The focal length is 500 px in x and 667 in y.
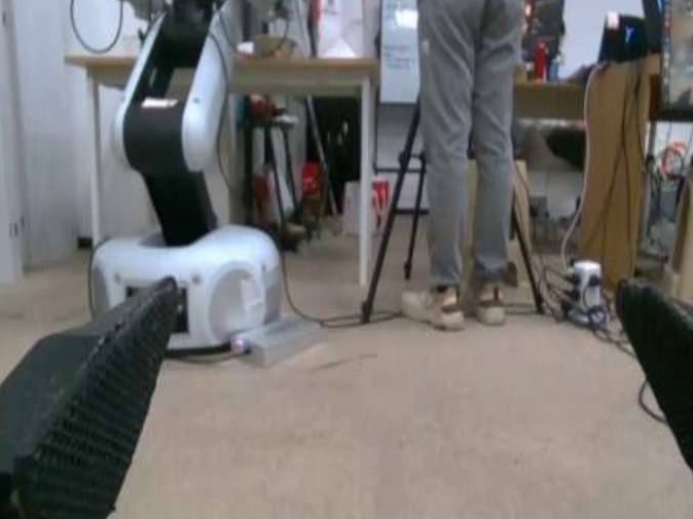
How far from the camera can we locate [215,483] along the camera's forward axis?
0.813 meters

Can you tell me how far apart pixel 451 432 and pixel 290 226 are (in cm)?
164.5

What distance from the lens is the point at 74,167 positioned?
7.710 feet

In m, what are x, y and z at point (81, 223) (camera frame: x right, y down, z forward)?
(-1.253, -0.126, 2.405)

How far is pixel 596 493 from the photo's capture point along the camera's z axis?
0.805 meters

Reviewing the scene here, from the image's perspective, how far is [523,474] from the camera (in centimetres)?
85.0

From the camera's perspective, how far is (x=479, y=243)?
1.576 meters

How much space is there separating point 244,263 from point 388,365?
0.423 metres

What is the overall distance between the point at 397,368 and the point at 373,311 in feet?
1.310

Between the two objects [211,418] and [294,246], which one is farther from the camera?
[294,246]

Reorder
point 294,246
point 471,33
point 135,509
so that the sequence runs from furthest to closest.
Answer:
point 294,246 → point 471,33 → point 135,509

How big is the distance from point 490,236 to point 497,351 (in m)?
0.314

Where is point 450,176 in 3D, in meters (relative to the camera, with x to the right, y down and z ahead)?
(0.304, -0.182, 1.486)

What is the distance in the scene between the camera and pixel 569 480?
2.735 feet

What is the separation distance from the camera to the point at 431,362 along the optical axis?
4.234 feet

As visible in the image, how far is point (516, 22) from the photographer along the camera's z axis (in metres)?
1.464

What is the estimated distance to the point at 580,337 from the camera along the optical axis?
1.469m

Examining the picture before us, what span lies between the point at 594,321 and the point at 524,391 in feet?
1.794

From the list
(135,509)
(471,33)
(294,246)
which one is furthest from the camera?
(294,246)

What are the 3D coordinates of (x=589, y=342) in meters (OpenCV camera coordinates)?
(0.698, 0.180, 1.435)

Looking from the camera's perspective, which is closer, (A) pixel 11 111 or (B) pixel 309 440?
(B) pixel 309 440

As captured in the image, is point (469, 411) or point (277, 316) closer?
point (469, 411)

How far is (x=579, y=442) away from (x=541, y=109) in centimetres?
165.1
